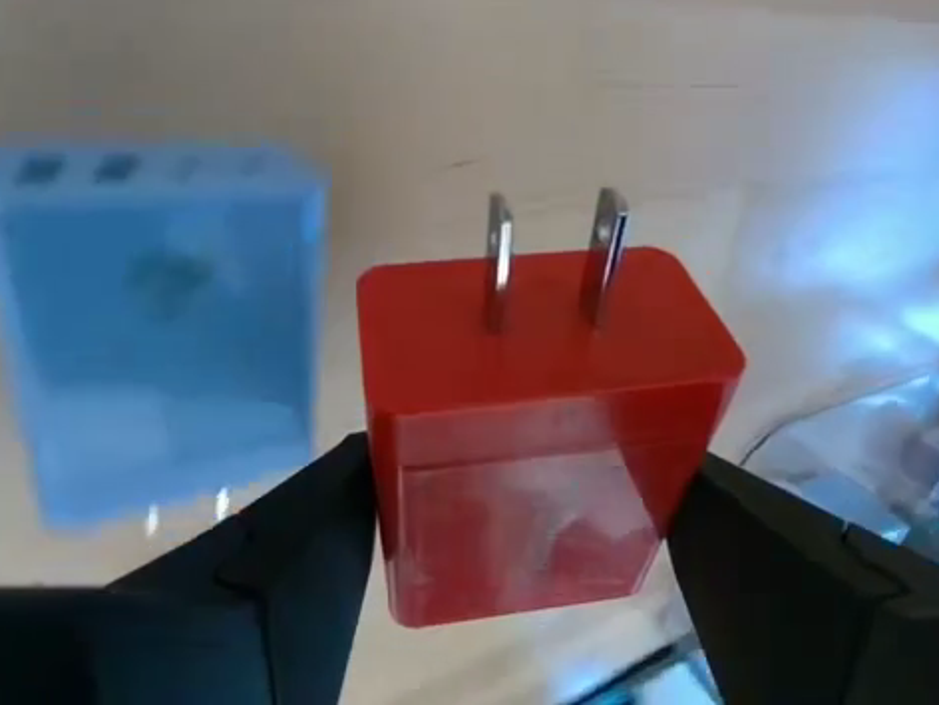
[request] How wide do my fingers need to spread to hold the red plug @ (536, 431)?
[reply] I'd say 4.4 cm.
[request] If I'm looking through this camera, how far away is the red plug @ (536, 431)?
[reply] Its depth is about 7.5 cm.
